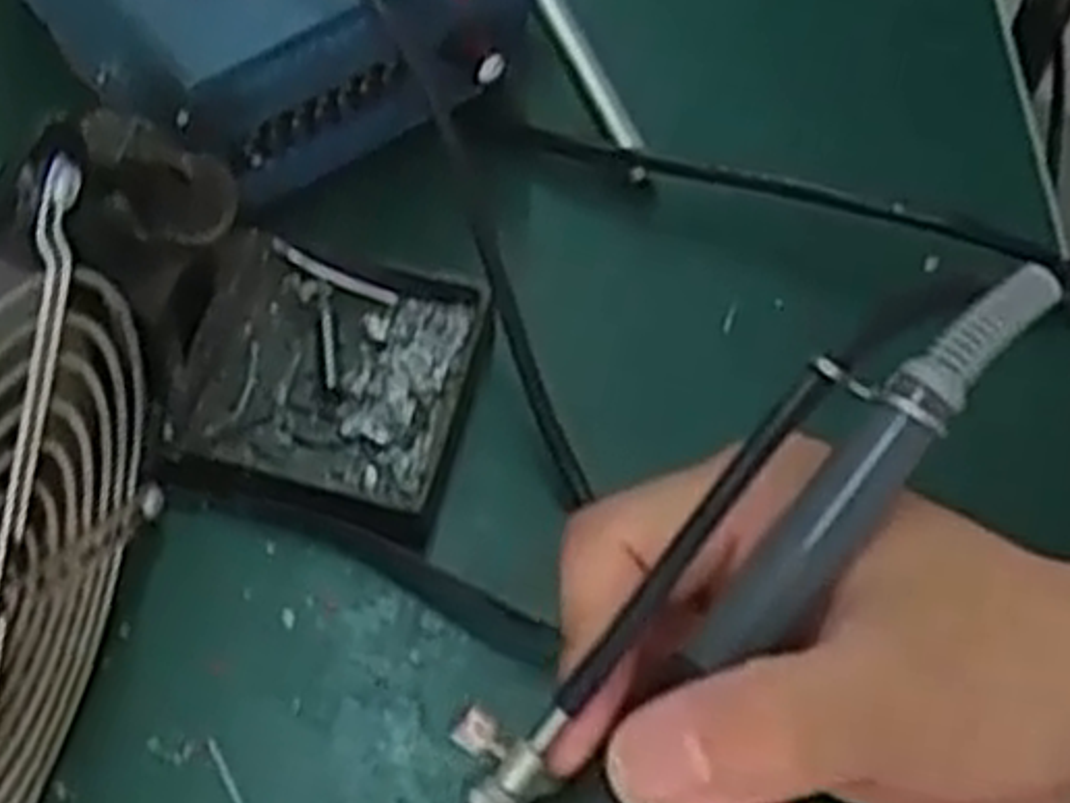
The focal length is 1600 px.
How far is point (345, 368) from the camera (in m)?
0.428
